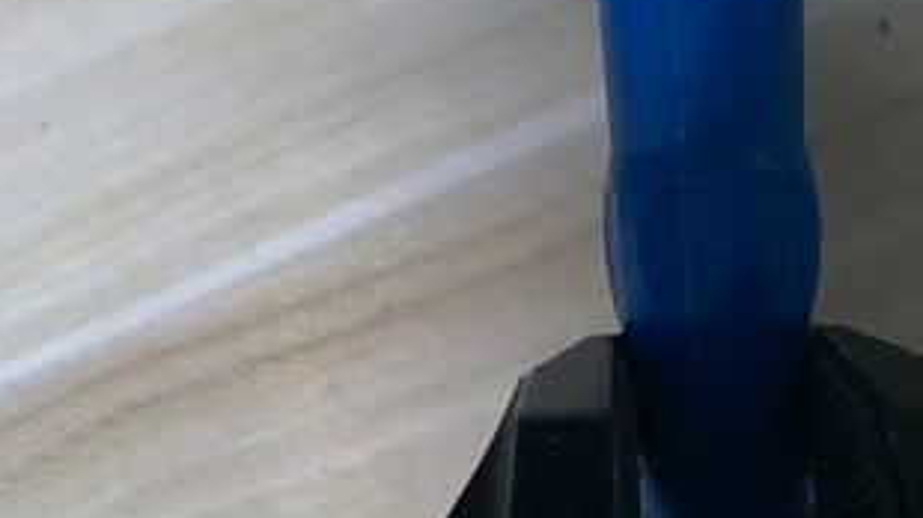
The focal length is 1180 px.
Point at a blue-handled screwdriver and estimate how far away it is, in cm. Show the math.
Position in the image: (695, 1)
Endpoints: (609, 266), (817, 262)
Apparent span = √((817 - 609)² + (266 - 262)²) = 208 px
True span ≈ 1.7 cm
Distance from the camera = focal length × true span / apparent span = 1180 × 1.7 / 208 = 9.6 cm
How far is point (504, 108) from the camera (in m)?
0.157
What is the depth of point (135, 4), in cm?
16.8
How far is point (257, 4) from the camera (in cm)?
16.5
